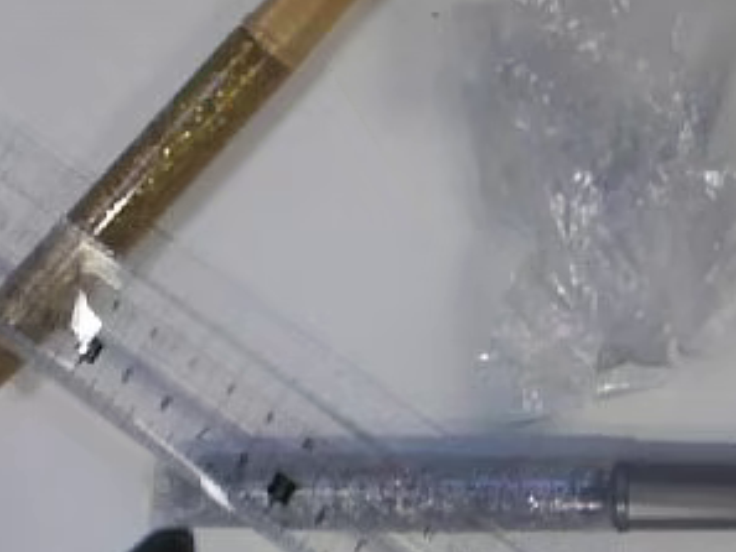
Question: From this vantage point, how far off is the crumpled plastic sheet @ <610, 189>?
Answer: Approx. 0.244m.

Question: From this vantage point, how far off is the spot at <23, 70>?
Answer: Approx. 0.282m.

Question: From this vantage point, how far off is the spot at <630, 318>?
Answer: Approx. 0.242m.

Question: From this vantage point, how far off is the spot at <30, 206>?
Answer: Approx. 0.273m.

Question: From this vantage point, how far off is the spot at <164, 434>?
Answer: Approx. 0.268m.

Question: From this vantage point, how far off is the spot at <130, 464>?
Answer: Approx. 0.274m.

